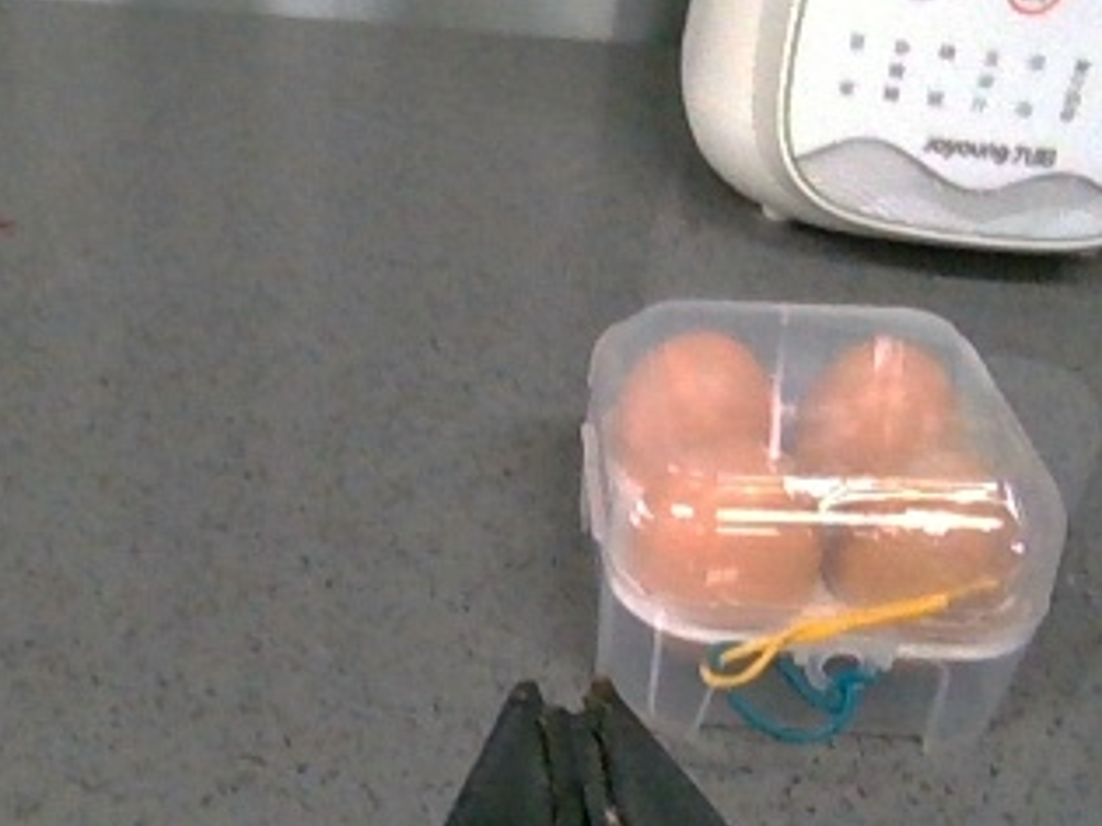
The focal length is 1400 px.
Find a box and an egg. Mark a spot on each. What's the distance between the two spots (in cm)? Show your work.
Box: at (823, 505), depth ≈ 29.9 cm
Egg: at (925, 533), depth ≈ 29.1 cm
Gap across the image ≈ 2.0 cm
Depth gap = 29.9 − 29.1 = 0.8 cm
Straight-line distance = √(gap across the image² + depth gap²) = √(2.0² + 0.8²) = 2.2 cm
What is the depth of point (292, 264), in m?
0.507
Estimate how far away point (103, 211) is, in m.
0.537
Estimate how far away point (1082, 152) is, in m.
0.491
